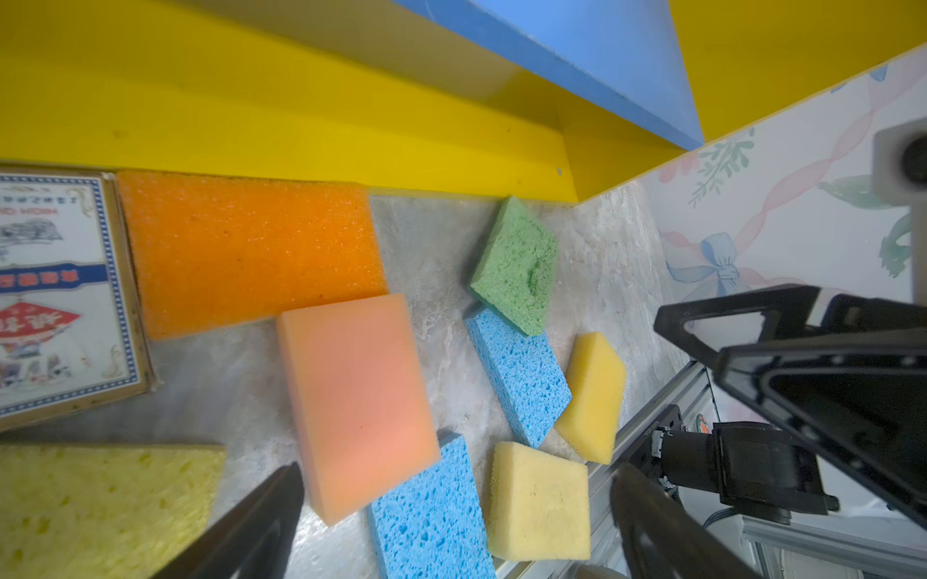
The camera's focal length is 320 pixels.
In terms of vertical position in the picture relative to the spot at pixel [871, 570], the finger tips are further up.
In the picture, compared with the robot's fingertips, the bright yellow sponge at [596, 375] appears higher.
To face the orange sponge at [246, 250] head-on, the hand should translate 10.3 centimeters left and 3.5 centimeters up.
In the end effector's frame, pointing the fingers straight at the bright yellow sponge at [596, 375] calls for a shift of 15.3 centimeters right and 13.6 centimeters down.
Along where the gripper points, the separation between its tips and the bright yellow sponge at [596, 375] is 21.0 centimeters.
